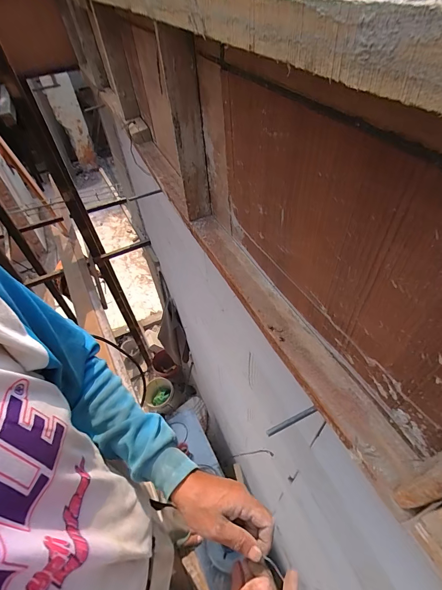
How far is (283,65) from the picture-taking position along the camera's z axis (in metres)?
0.231

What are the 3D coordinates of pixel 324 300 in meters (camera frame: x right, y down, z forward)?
(0.136, 0.008, 0.403)

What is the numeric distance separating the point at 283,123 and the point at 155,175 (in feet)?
1.910

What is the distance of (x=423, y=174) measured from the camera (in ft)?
0.722

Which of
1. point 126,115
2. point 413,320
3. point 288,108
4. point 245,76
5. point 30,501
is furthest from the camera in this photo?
point 126,115

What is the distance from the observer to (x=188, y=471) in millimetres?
384

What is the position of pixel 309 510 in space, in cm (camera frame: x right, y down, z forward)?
(26.1, 63.6, 90.9)

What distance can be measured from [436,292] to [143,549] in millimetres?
412

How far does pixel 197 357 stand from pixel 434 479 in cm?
234.5

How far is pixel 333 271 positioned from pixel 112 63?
1.008 metres

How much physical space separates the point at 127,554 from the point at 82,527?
0.069m

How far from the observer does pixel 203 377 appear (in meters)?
2.638

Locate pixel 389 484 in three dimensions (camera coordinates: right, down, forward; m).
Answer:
(0.184, 0.207, 0.337)

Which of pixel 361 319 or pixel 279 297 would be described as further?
pixel 279 297

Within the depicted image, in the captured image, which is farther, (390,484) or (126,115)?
(126,115)

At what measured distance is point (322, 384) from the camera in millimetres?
413

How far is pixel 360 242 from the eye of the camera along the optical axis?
0.986 ft

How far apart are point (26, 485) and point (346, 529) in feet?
2.406

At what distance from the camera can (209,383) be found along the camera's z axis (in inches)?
100.53

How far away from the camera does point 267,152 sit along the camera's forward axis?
0.392m

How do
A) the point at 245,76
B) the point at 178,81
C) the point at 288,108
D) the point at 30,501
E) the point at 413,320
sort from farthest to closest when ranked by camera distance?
the point at 178,81
the point at 245,76
the point at 288,108
the point at 413,320
the point at 30,501

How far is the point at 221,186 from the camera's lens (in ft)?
1.881
